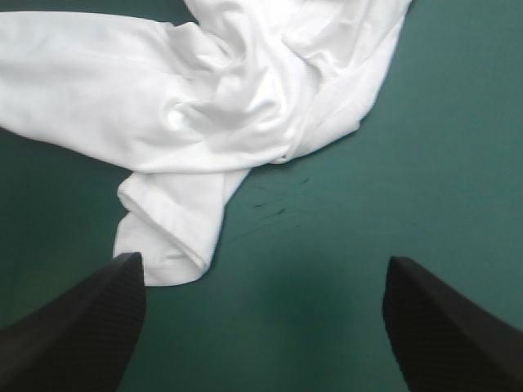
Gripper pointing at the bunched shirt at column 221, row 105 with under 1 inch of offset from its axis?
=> No
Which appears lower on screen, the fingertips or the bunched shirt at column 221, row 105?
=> The fingertips
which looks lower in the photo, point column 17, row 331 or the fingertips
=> Point column 17, row 331
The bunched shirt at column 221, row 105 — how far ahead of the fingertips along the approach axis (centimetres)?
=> 22.7 centimetres
